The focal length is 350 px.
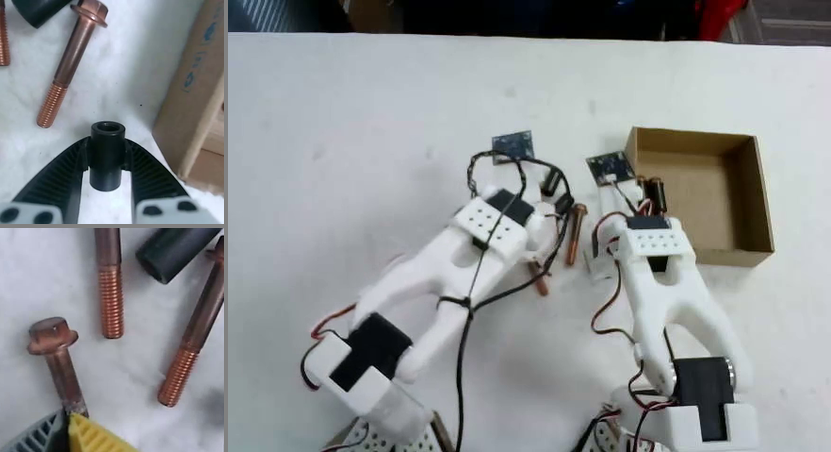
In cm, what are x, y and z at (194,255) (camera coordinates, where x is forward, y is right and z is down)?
(14.9, 3.4, -3.4)

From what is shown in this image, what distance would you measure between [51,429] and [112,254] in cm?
7.4

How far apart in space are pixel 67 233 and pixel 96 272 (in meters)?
0.019

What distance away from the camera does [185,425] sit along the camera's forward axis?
173mm

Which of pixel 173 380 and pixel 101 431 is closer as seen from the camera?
pixel 101 431

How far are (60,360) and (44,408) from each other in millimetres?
28

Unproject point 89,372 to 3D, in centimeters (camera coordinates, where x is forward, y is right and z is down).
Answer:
(16.0, -1.0, 1.5)

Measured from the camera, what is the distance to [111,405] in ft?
0.538

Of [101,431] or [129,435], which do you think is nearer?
[101,431]

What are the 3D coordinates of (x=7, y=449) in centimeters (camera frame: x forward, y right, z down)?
(10.4, -3.2, 3.3)

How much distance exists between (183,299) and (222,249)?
0.084 feet

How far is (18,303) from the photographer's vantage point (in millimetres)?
149

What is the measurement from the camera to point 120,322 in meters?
0.154

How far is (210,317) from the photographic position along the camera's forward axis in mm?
158

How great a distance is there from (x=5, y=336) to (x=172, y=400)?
0.082 metres

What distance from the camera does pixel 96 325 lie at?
0.514 ft

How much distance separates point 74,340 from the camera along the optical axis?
0.148 m

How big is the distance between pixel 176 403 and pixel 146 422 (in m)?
0.017

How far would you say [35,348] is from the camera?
0.471 feet

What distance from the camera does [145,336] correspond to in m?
0.161
